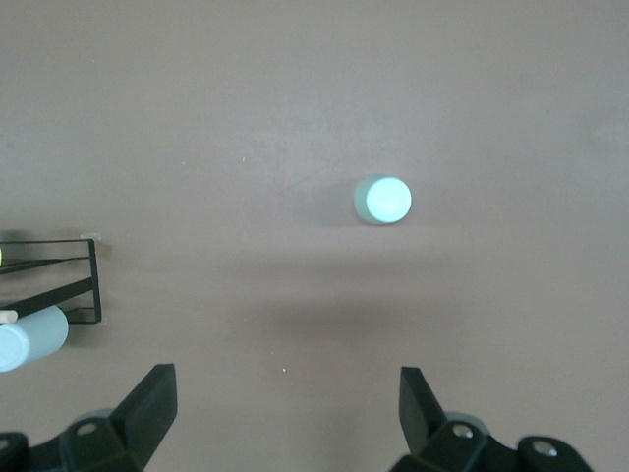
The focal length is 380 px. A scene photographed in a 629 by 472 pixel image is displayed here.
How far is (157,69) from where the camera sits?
21.23 inches

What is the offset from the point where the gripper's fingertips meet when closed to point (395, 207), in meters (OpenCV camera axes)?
(0.109, -0.097, 0.311)

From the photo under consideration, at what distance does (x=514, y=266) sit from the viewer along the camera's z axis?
22.20 inches

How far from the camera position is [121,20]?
1.746ft

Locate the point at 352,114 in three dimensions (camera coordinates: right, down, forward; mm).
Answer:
(50, -176, 543)

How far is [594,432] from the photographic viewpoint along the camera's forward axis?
0.590 meters

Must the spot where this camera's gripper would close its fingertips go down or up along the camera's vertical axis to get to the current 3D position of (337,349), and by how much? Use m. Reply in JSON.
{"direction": "down", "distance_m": 0.112}

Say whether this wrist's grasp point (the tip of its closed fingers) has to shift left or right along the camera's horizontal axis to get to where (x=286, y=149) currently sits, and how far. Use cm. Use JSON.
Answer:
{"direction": "left", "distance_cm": 3.3}

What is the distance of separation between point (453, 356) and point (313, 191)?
1.084 feet

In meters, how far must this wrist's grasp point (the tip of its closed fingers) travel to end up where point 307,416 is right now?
0.485

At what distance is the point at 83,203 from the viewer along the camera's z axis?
0.563 m

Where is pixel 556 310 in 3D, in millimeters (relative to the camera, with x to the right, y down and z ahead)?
(363, 110, 570)

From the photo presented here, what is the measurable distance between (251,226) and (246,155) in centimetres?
10.3

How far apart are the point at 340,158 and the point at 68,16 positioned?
434 mm

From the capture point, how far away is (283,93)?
21.29 inches

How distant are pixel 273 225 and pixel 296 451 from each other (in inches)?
14.27

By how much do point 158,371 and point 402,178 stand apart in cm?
47.0

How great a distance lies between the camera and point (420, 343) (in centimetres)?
57.9

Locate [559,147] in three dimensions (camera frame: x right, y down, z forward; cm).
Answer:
(35.0, -12.9, 54.3)

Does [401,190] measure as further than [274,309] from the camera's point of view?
No

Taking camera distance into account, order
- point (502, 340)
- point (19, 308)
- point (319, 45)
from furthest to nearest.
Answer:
point (502, 340), point (319, 45), point (19, 308)

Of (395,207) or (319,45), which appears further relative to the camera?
(319,45)

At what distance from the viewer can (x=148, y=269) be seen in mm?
573

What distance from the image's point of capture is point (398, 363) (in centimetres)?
58.3

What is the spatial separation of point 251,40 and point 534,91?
1.336 feet

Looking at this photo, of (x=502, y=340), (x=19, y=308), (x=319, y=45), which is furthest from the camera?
(x=502, y=340)

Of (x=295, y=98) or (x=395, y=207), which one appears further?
(x=295, y=98)
